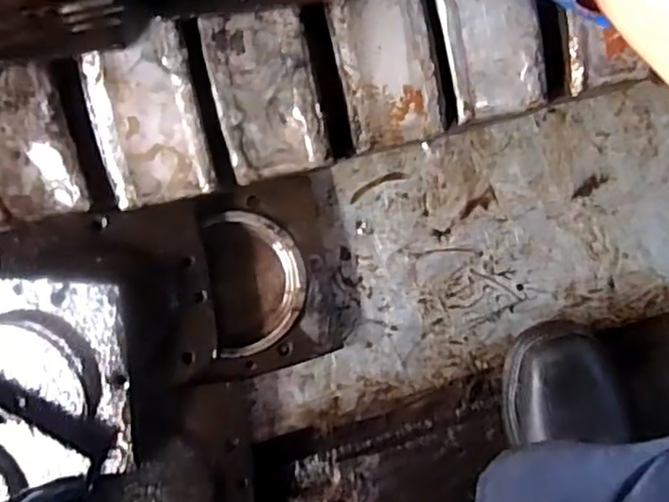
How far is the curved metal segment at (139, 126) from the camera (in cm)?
38.6
